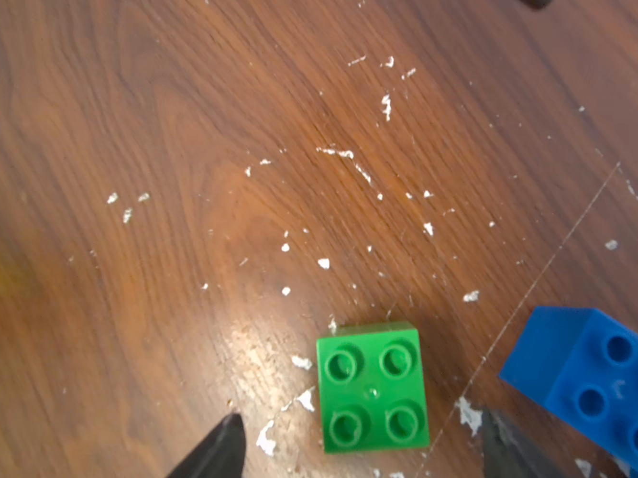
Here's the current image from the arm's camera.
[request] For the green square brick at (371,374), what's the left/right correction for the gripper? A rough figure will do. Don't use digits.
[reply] Right: five millimetres.
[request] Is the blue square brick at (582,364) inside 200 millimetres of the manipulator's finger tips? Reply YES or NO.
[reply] YES.
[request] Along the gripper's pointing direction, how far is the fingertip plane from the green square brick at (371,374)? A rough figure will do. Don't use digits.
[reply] Eleven millimetres.
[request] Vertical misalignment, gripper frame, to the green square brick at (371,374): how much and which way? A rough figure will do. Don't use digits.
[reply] Up: eleven millimetres.
